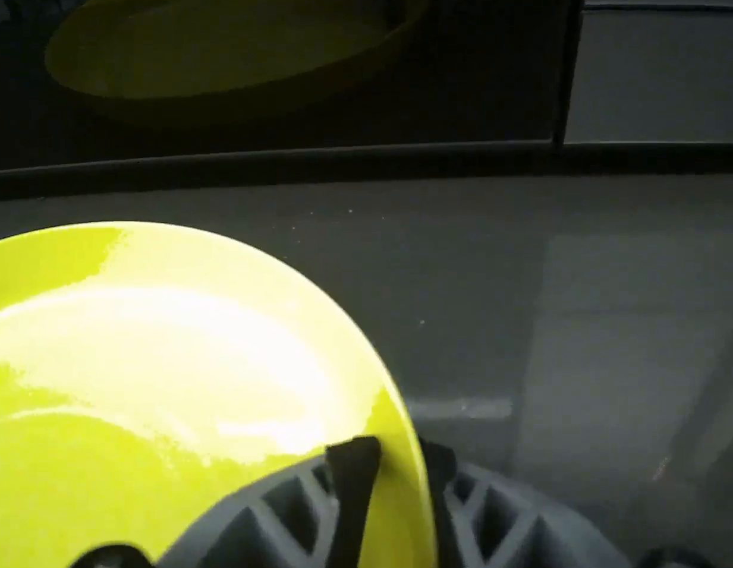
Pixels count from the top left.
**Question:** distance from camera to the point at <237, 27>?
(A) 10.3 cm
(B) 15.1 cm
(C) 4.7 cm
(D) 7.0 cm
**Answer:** (B) 15.1 cm

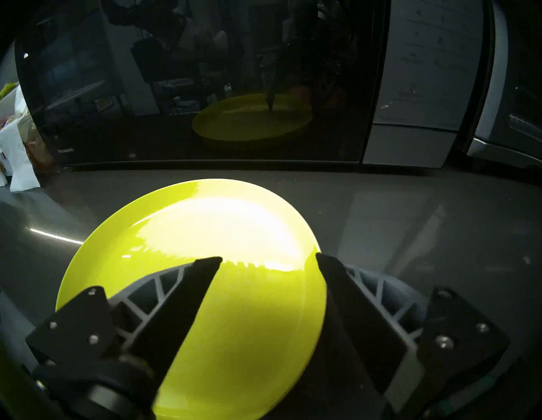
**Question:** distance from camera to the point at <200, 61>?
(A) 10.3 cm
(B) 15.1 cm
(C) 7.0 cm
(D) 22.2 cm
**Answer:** (B) 15.1 cm

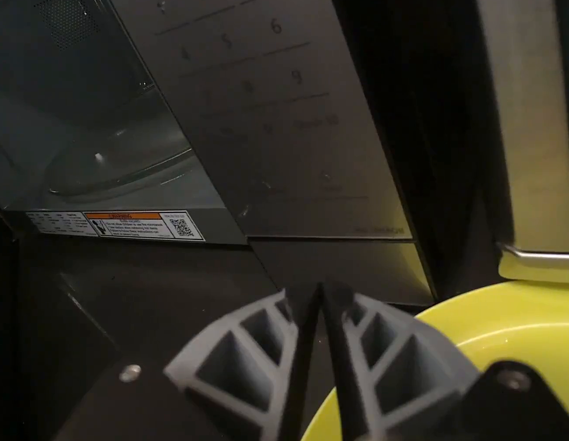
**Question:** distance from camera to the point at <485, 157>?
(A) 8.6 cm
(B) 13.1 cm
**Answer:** (B) 13.1 cm

